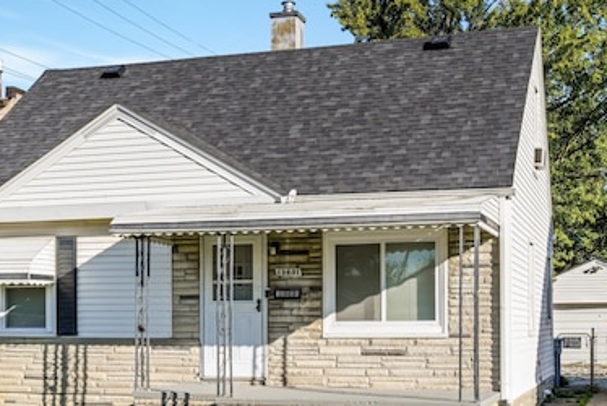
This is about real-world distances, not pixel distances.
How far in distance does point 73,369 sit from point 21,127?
15.3 feet

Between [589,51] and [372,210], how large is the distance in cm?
2469

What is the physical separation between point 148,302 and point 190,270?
76cm

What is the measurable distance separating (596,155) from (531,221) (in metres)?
24.3

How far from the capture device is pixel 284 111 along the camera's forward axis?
16663 millimetres

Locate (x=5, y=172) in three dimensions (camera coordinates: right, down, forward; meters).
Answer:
(-4.63, -0.47, 16.42)

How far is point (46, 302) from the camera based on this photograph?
1552 cm

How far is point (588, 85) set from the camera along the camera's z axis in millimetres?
36087

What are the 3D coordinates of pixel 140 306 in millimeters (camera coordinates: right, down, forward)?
(-2274, 1436, 14771)

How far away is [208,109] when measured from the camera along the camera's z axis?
17.2 meters

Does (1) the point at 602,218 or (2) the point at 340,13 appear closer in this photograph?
(2) the point at 340,13

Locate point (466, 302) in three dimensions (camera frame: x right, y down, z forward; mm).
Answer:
(2080, 1278, 13780)

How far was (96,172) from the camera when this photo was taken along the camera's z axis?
1521 cm

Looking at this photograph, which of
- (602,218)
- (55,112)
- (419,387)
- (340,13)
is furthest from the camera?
(602,218)

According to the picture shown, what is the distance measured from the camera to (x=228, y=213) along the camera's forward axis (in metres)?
13.9

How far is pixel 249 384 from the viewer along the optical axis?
47.1ft

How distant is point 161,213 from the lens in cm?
1417

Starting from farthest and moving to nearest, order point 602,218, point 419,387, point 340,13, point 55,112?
point 602,218 > point 340,13 > point 55,112 > point 419,387

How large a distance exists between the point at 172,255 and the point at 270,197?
1.68m

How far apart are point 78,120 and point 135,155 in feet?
9.20

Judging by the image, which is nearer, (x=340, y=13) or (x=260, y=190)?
(x=260, y=190)

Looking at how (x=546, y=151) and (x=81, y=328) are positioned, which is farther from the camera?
(x=546, y=151)

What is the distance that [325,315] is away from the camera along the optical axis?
14153 millimetres
